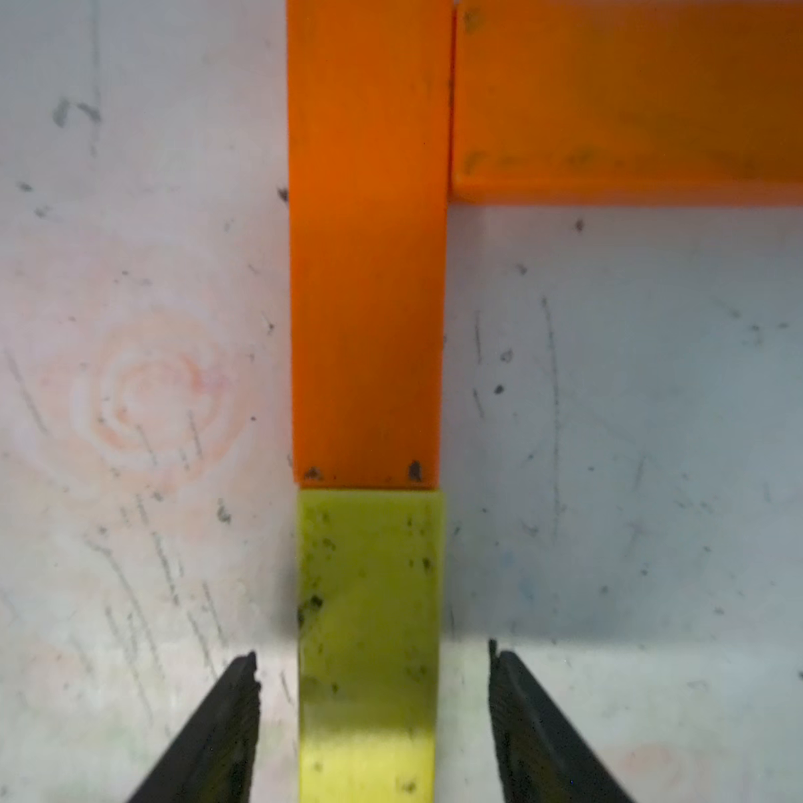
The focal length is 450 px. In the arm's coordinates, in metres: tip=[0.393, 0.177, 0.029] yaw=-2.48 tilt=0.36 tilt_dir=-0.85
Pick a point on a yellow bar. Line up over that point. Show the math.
Yellow bar: at (369, 590)
Going straight down, the gripper lands at: (366, 674)
Gap right in the picture ≈ 0.000 m
Gap up in the picture ≈ 0.018 m
Picture right, in the arm's axes = (cos(yaw), sin(yaw)) = (cos(-2.48), sin(-2.48)) = (-0.789, -0.614)
Picture up, in the arm's axes = (-sin(yaw), cos(yaw)) = (0.614, -0.789)
Move = gap right × picture right + gap up × picture up = 0.000 × (-0.789, -0.614) + 0.018 × (0.614, -0.789) = (0.011, -0.014) m
Goal = tip + move = (0.393, 0.177) + (0.011, -0.014) = (0.404, 0.163) m
Length of the move = √(0.011² + (-0.014)²) = 0.018 m
Already lined up (within 0.02 m)? 0.018 < 0.02, so yes
